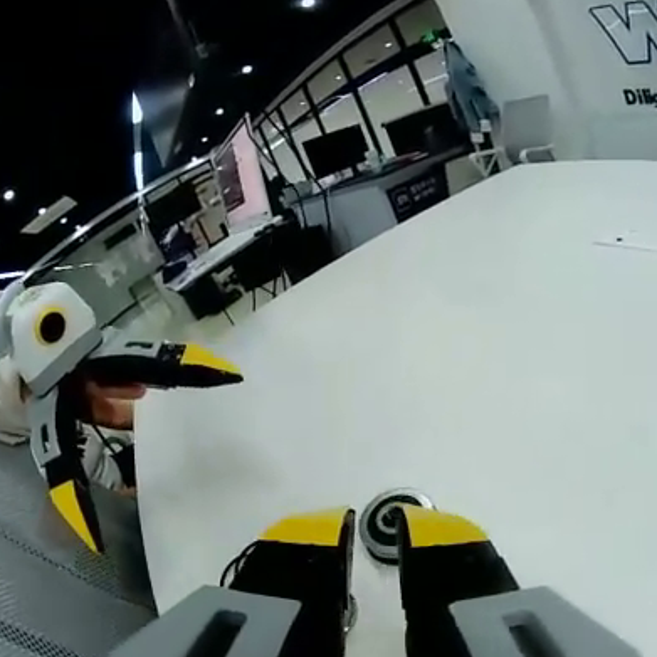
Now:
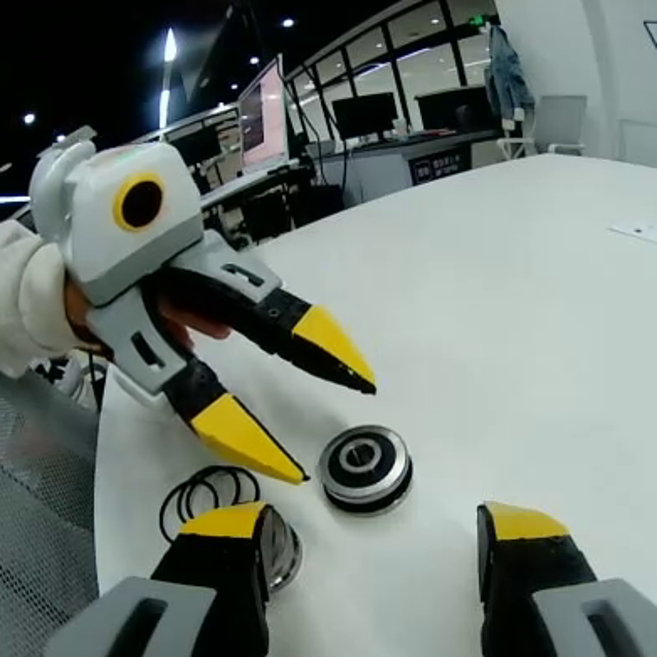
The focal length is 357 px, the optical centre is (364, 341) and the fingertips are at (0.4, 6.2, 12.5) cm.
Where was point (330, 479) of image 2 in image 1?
[370, 540]
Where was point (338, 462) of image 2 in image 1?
[375, 524]
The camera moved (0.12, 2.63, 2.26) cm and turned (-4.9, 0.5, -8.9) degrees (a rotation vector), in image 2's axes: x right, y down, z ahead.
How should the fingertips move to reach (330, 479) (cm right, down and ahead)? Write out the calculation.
In image 1: (370, 540)
Lens distortion: too large to triangulate
Depth ≈ 14.8 cm
Right of the camera ≈ -1.5 cm
Down from the camera ≈ 6.1 cm
From the fingertips = (right, down, depth) - fingertips = (-1.5, 6.1, 14.8) - (0.4, 6.2, 12.5) = (-1.9, -0.1, 2.3) cm
Between the fingers? no
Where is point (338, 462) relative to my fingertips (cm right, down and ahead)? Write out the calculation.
In image 1: (375, 524)
Lens distortion: too large to triangulate
Depth ≈ 15.4 cm
Right of the camera ≈ -1.2 cm
Down from the camera ≈ 5.5 cm
From the fingertips = (right, down, depth) - fingertips = (-1.2, 5.5, 15.4) - (0.4, 6.2, 12.5) = (-1.6, -0.7, 2.9) cm
Between the fingers? no
